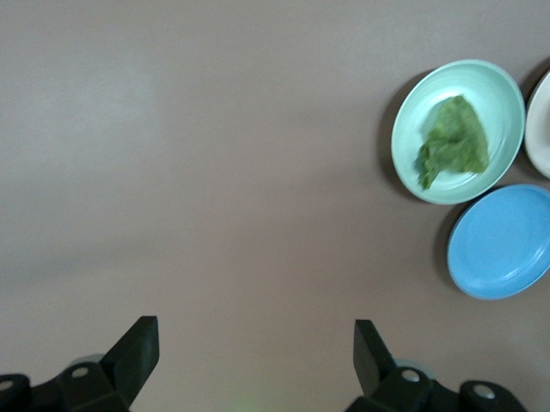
* **lateral correction for the lettuce @ <453, 142>:** Right
* **fingertip plane to the lettuce @ <453, 142>:** 12.5 in
* **wrist-cam vertical offset from the gripper axis to the lettuce @ <453, 142>:** Up 5.1 in
